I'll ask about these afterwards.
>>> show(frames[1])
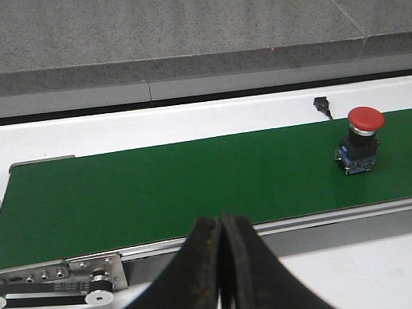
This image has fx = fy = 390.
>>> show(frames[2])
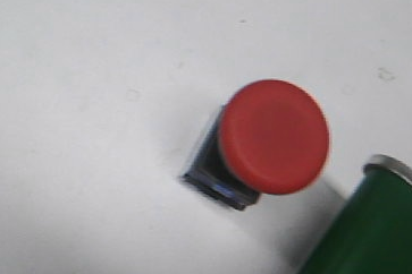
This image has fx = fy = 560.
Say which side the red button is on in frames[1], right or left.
right
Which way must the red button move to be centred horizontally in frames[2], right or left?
left
